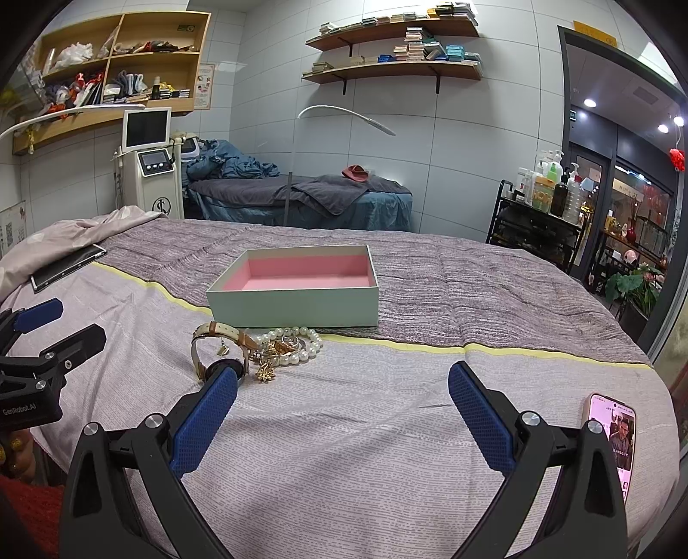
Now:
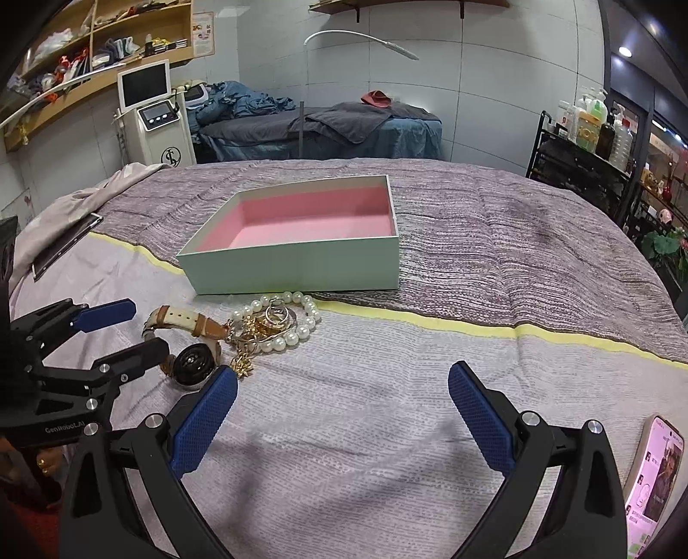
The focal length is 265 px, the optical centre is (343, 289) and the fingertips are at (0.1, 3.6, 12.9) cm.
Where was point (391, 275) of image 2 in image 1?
[373, 316]
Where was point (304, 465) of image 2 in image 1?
[322, 432]
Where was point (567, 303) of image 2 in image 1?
[506, 330]
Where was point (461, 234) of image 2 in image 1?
[423, 289]
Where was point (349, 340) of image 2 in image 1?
[345, 357]
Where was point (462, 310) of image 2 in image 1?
[424, 338]
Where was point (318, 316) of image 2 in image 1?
[321, 342]
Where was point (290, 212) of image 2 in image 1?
[288, 271]
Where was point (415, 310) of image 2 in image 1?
[390, 339]
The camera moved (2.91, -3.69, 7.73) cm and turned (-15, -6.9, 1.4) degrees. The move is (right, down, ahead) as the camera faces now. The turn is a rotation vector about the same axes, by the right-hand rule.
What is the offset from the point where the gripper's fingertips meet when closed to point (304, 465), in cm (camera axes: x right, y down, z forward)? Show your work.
In image 1: (322, 432)
Lens distortion: too large to triangulate
Depth ≈ 11.5 cm
Right of the camera ≈ -2.1 cm
Down from the camera ≈ 9.2 cm
From the fingertips = (right, down, depth) - fingertips = (-2.1, 9.2, 11.5) - (0.1, 3.6, 12.9) = (-2.2, 5.6, -1.4) cm
Would the fingertips close on that exact spot? no
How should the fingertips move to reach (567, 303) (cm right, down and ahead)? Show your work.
In image 1: (506, 330)
Lens distortion: too large to triangulate
Depth ≈ 17.0 cm
Right of the camera ≈ 19.7 cm
Down from the camera ≈ 1.2 cm
From the fingertips = (right, down, depth) - fingertips = (19.7, 1.2, 17.0) - (0.1, 3.6, 12.9) = (19.6, -2.4, 4.1) cm
Would the fingertips close on that exact spot? no
